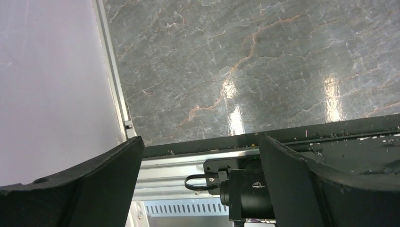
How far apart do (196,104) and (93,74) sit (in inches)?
9.00

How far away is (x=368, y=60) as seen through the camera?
1.028ft

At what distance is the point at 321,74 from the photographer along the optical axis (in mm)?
332

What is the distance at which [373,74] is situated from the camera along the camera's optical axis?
0.31m

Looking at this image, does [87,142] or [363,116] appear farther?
[87,142]

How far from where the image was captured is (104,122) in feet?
1.44

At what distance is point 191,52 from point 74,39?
23.2 centimetres

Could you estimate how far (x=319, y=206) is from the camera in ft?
0.24

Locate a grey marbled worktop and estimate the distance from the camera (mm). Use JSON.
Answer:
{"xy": [259, 61], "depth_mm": 354}

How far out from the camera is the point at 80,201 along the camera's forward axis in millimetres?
72

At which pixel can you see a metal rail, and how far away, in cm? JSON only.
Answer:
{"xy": [175, 168], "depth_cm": 42.2}

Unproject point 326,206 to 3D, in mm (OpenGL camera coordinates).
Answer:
(42, -32, -69)

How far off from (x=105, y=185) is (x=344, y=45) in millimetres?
378

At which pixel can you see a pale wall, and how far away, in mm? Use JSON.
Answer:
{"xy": [46, 70], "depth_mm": 335}

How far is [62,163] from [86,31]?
0.886 feet

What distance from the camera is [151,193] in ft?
1.46

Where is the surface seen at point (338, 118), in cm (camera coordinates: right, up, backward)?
(22.4, -0.8, -33.5)

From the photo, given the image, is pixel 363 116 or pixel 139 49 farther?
pixel 139 49

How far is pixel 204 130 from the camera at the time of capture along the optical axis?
0.40 metres
